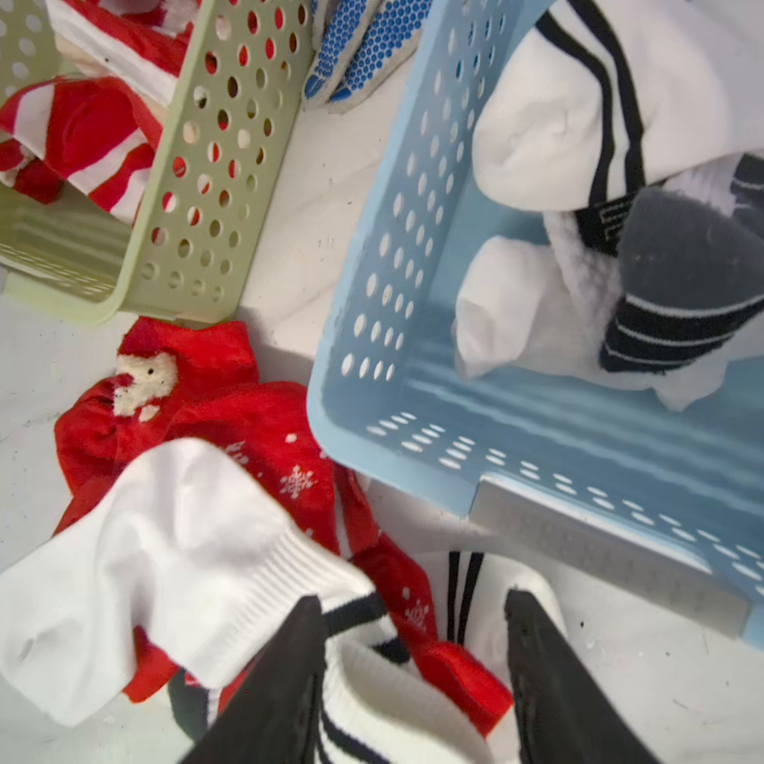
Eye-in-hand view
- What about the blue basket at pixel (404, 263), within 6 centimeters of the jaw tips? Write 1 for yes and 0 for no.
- 0
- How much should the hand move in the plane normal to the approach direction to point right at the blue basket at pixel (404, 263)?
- left 0.5 centimeters, up 4.5 centimeters
